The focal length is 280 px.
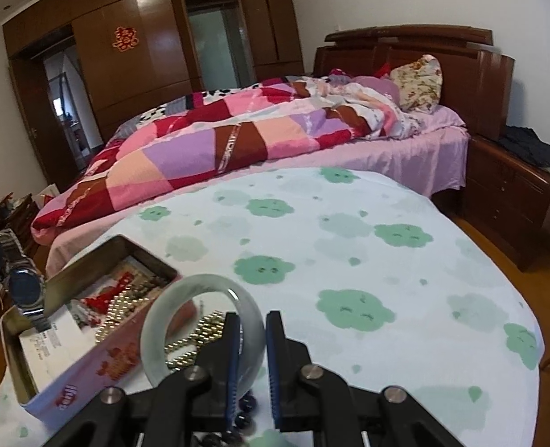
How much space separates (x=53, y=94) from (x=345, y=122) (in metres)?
4.23

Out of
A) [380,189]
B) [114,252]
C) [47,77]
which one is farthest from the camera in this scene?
[47,77]

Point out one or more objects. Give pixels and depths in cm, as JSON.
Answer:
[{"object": "open tin", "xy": [80, 303], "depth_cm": 25.5}]

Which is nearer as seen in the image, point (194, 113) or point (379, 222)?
point (379, 222)

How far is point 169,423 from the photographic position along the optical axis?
0.165 feet

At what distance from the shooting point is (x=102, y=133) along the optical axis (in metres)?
2.69

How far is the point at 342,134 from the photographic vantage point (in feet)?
3.36

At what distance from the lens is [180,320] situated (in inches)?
9.21

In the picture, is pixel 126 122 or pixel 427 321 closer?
pixel 427 321

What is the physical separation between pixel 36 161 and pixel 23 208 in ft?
4.27

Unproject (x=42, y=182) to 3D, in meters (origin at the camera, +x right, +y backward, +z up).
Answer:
(-2.751, -2.379, 0.586)

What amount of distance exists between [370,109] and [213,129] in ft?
2.23

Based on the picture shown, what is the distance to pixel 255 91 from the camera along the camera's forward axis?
1.25 metres

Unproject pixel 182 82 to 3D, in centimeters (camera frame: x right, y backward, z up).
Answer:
(-103.2, -279.0, 169.7)

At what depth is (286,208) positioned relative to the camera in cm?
37.7

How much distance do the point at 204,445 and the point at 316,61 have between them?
3.02 metres

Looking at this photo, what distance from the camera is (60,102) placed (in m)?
2.93

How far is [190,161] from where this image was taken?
85.9cm
